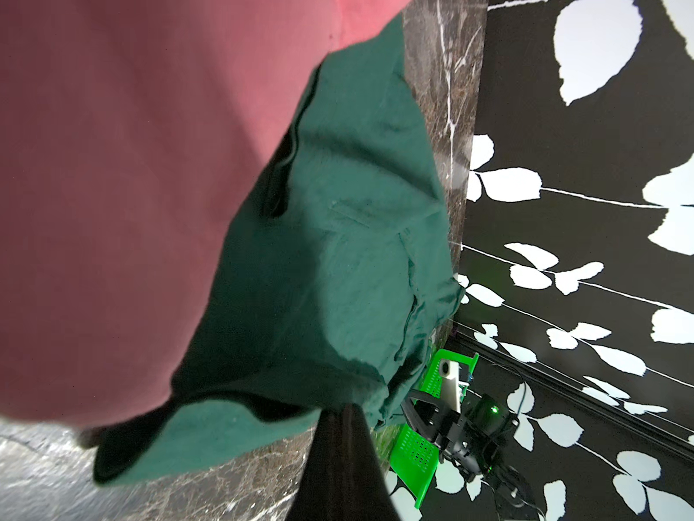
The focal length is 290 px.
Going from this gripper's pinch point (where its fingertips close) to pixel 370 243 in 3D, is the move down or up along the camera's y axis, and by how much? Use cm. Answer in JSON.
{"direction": "up", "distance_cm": 6.1}

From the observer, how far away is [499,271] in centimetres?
67.5

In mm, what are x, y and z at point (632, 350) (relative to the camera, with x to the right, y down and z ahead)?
(589, 174, 630)

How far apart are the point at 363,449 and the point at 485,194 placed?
54.7cm

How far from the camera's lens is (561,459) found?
2.700 feet

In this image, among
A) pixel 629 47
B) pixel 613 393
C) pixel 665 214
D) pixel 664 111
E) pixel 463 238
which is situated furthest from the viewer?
pixel 613 393

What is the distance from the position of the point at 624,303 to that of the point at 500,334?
35.8 cm

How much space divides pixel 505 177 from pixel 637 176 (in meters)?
0.154

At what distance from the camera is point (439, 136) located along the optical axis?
316 mm

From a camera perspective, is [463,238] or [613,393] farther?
[613,393]

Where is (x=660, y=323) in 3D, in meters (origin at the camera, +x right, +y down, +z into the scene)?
(0.556, 0.104, 0.541)

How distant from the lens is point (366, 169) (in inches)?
6.82

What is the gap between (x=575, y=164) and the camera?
0.416 m

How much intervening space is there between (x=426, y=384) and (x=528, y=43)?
690 millimetres

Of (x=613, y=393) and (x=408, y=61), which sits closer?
(x=408, y=61)

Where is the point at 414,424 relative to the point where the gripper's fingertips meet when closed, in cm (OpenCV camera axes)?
(11.5, 20.8, 40.3)

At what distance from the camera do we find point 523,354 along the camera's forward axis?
2.929ft

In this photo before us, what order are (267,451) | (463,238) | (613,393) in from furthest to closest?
(613,393), (463,238), (267,451)

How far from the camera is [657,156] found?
35.9 centimetres

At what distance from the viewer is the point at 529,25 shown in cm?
32.4

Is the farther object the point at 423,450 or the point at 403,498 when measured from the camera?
the point at 403,498

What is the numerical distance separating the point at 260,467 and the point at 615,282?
625 mm

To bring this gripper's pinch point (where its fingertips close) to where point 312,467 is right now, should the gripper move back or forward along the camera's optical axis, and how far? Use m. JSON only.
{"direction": "back", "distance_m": 0.027}

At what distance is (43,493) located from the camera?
10.3 cm

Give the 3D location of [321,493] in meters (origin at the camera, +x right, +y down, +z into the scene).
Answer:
(-0.006, 0.046, 0.062)

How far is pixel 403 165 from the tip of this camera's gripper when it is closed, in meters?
0.174

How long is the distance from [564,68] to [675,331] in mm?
500
